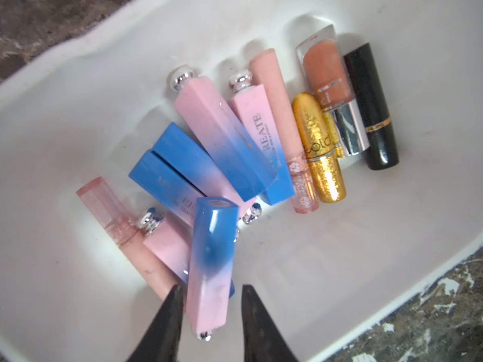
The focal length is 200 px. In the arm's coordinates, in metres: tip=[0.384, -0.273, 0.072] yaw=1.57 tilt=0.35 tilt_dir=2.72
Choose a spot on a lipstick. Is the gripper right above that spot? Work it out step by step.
Lipstick: at (381, 156)
Going straight down, the gripper lands at: (208, 274)
Gap right in the picture ≈ 0.125 m
Gap up in the picture ≈ 0.058 m
Picture right, in the arm's axes = (cos(yaw), sin(yaw)) = (cos(1.57), sin(1.57)) = (0.001, 1.000)
Picture up, in the arm's axes = (-sin(yaw), cos(yaw)) = (-1.000, 0.001)
Move = gap right · picture right + gap up · picture up = 0.125 · (0.001, 1.000) + 0.058 · (-1.000, 0.001) = (-0.058, 0.125) m
Goal = tip + move = (0.384, -0.273) + (-0.058, 0.125) = (0.326, -0.148) m
Length of the move = √((-0.058)² + 0.125²) = 0.138 m
Lined up (within 0.02 m)? 0.138 ≥ 0.02, so no
